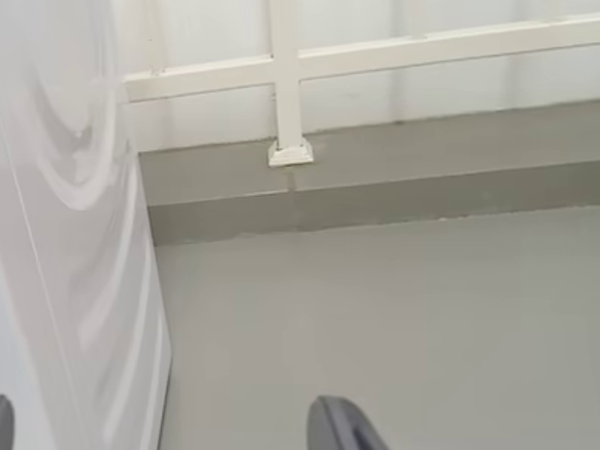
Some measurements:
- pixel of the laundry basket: Not in the image
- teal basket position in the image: Teal basket not found
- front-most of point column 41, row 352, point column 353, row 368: Point column 41, row 352
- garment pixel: Not in view
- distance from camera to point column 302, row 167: 4.4 feet
